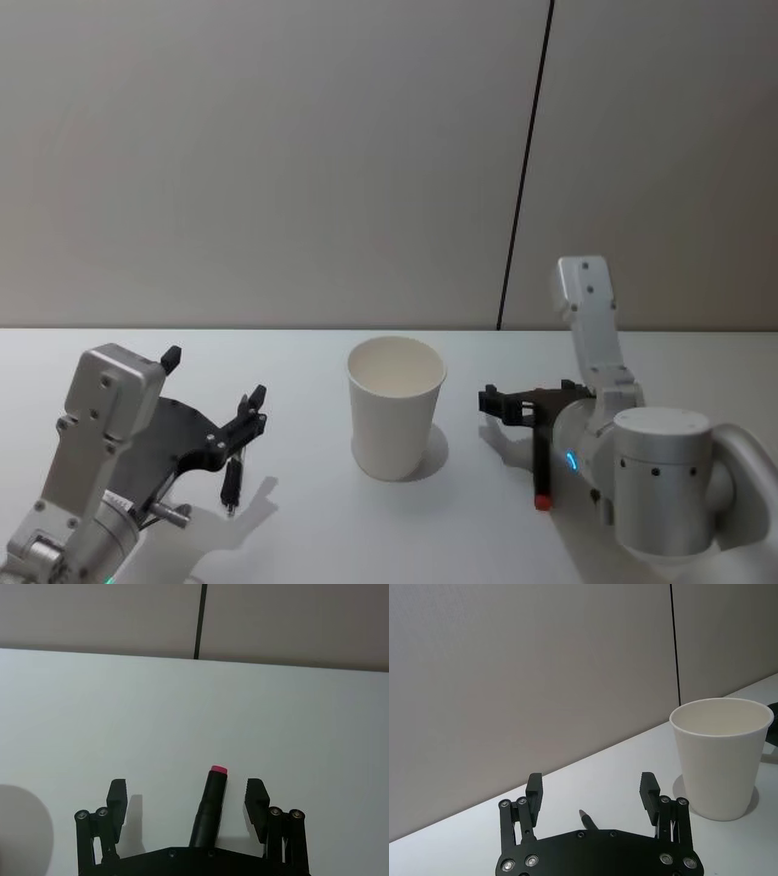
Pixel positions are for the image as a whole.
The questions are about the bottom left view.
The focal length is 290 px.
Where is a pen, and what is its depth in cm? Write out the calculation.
Pixel: (210, 800)
Edges: (199, 805), (221, 810)
Span in the image = √((221 - 199)² + (810 - 805)²) = 23 px
Actual span ≈ 1.5 cm
Depth = focal length × actual span / span in the image = 290 × 1.5 / 23 = 18.9 cm
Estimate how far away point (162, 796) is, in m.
0.209
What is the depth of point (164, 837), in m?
0.194
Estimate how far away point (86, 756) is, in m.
0.229
